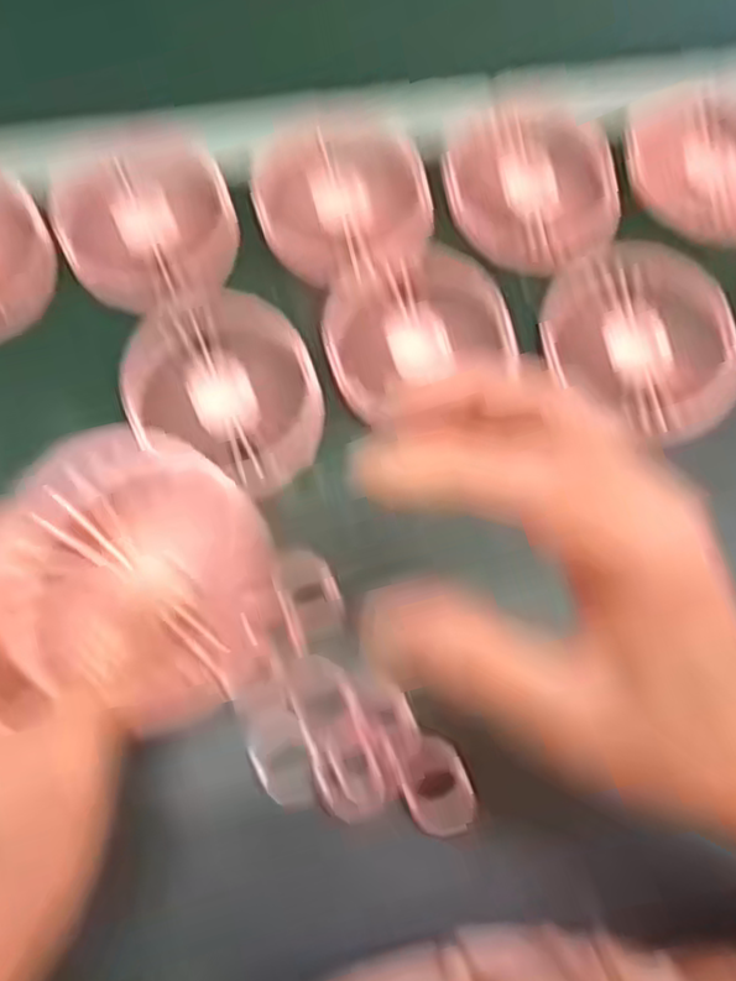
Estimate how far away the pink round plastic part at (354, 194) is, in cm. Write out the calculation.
Edges: (261, 230), (421, 161)
Actual span: about 9.0 cm
Apparent span = sqrt((421 - 261)^2 + (230 - 161)^2) = 174 px
Focal length: about 870 px
Distance = focal length * actual span / apparent span = 870 * 9.0 / 174 = 45.0 cm
